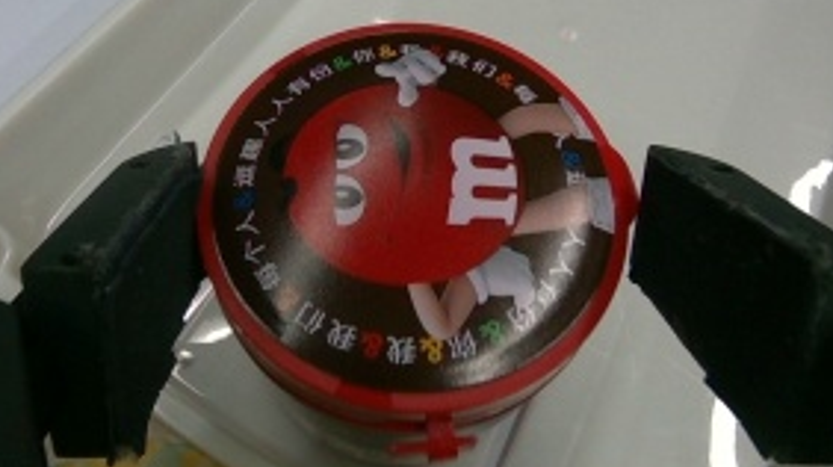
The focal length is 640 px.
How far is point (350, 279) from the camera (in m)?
0.08
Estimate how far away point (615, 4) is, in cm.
22.0
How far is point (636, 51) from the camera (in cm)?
20.9
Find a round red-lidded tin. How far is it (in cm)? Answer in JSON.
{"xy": [417, 208], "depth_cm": 8.8}
